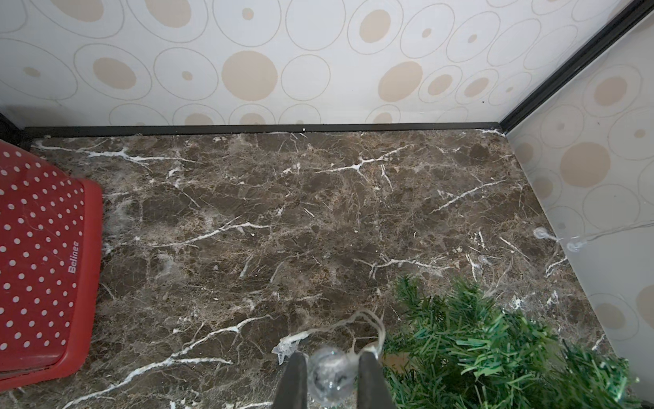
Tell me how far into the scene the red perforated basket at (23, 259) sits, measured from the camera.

It's roughly 0.306 metres from the lens.

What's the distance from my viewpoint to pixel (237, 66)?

About 0.505 metres.

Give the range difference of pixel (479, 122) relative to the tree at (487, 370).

It's 0.632 metres farther away.

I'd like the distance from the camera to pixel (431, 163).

The depth is 0.673 metres.

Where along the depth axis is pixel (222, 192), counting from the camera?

It's 0.519 metres away.

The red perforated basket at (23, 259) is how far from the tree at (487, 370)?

Just about 0.482 metres.

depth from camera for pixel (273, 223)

The depth is 0.517 metres.

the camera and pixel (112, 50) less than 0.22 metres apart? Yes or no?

No.

